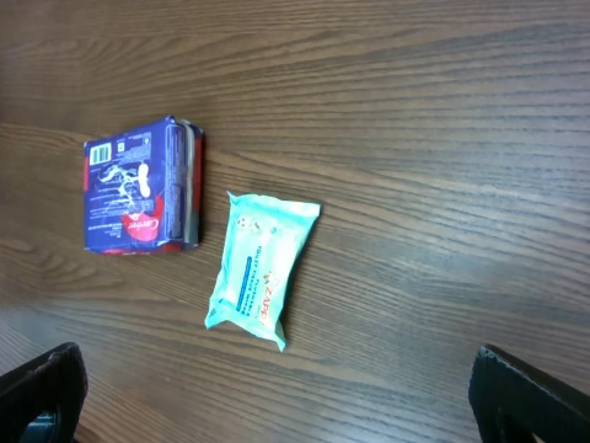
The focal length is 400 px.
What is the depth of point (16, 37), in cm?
60.2
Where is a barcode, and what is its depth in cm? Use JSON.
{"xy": [100, 151], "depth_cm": 40.8}
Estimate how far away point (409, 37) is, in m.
0.325
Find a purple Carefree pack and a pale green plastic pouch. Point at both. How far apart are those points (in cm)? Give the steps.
Purple Carefree pack: pixel (144, 161), depth ≈ 37.6 cm
Pale green plastic pouch: pixel (269, 225), depth ≈ 34.3 cm
Gap in the image plane ≈ 13.3 cm
Depth gap = 37.6 - 34.3 = 3.3 cm
Straight-line distance = √(gap in the image plane² + depth gap²) = √(13.3² + 3.3²) = 13.7 cm
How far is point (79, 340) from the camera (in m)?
0.485
